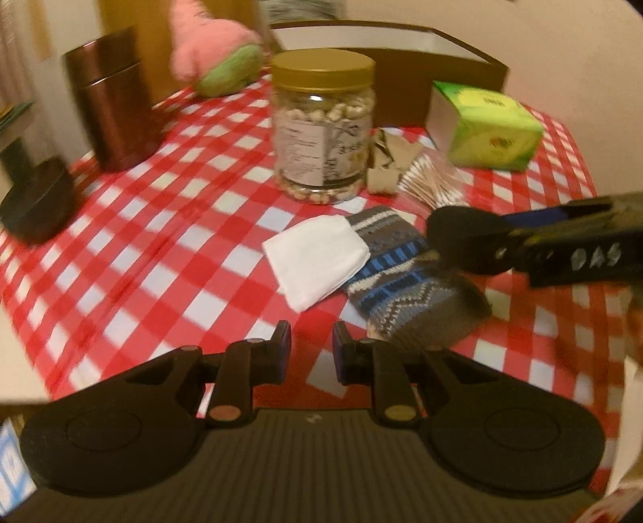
**How much extra distance from the camera does the red-and-white checked cloth @ (169, 225) have compared with the gold lid @ (323, 71) in millimeters?**
My estimate is 79 millimeters.

**What's farther from the viewpoint: the white folded cloth @ (317, 259) or the copper-coloured canister @ (112, 100)?**
My answer is the copper-coloured canister.

**Of the brown open box @ (401, 80) and the green carton @ (488, 126), which is a longer way from the camera?**
It would be the brown open box.

